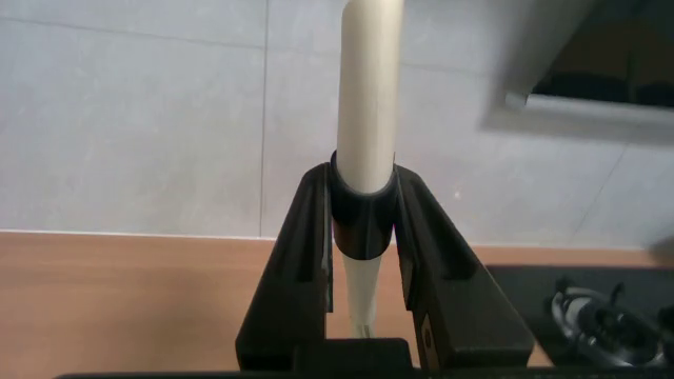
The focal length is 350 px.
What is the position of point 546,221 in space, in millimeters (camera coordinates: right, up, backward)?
(546, -76, -878)

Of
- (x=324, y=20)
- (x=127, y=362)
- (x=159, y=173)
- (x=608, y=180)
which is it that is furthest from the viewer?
(x=608, y=180)

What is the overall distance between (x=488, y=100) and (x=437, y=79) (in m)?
0.120

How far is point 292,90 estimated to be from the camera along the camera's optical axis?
619 mm

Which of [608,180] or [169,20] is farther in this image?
[608,180]

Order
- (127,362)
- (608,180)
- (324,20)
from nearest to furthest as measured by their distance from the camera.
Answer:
(127,362) < (324,20) < (608,180)

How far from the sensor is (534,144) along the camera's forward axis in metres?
0.746

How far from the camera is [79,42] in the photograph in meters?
0.541

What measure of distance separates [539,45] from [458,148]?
0.234 metres

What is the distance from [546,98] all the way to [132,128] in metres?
0.725

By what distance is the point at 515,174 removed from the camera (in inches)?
30.79

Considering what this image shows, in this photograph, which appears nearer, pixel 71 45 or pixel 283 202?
pixel 71 45

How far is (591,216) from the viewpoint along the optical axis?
893 millimetres

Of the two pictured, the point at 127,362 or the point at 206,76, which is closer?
the point at 127,362

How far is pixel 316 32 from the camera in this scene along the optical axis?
574 millimetres

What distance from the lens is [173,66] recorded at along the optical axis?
1.886ft

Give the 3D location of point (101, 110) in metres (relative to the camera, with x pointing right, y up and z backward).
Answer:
(-0.404, 0.143, -0.597)

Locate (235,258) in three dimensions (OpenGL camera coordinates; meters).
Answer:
(-0.197, -0.132, -0.688)

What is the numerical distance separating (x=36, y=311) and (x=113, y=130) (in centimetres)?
31.3

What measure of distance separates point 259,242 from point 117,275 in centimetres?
26.4

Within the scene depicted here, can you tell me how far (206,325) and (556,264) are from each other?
844mm

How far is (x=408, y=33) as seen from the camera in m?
0.586

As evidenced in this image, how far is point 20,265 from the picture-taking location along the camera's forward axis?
58.4 cm
